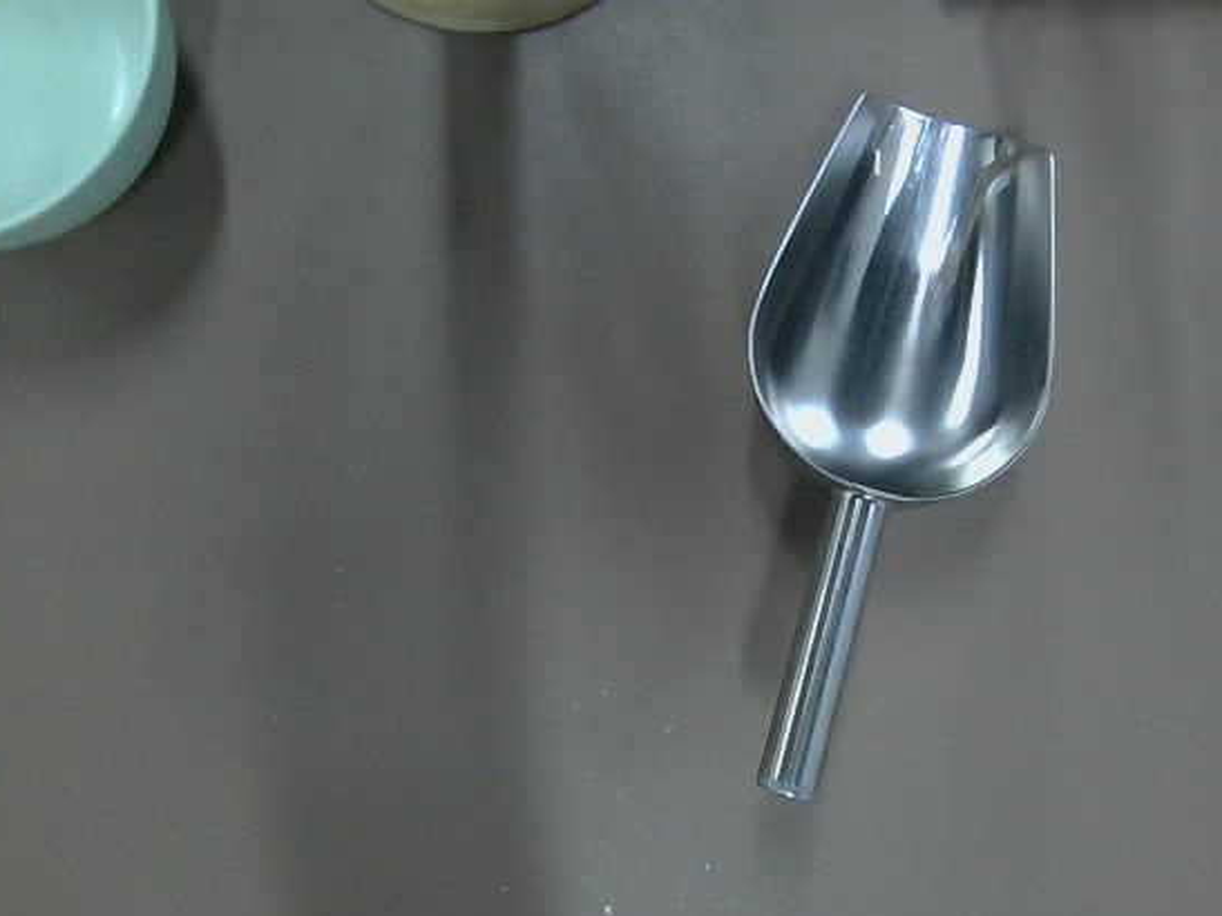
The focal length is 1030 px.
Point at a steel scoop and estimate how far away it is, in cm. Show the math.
Location: (903, 360)
Endpoints: (769, 790), (969, 127)
Span in the image = sqrt((969 - 769)^2 + (790 - 127)^2) = 693 px
Real span: about 23.7 cm
Depth = focal length * real span / span in the image = 1030 * 23.7 / 693 = 35.2 cm
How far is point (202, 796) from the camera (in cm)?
35.5
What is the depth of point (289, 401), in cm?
36.0
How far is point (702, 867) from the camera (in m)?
0.362
